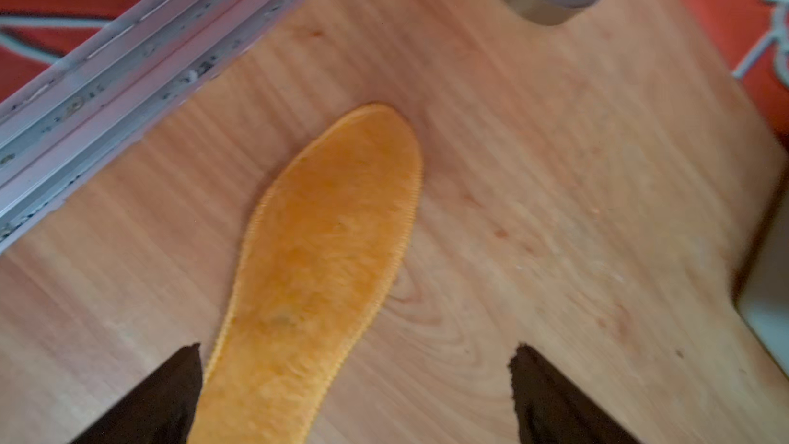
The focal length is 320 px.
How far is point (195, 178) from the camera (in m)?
0.165
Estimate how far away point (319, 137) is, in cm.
18.2
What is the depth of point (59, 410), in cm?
13.8
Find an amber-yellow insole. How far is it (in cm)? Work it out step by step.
Pixel: (333, 218)
Edge pixels: (236, 273), (372, 320)
Span in pixels = √((372 − 236)² + (320 − 273)²) = 144 px
Actual span ≈ 7.5 cm
Distance from the camera = focal length × actual span / span in pixels = 320 × 7.5 / 144 = 16.7 cm
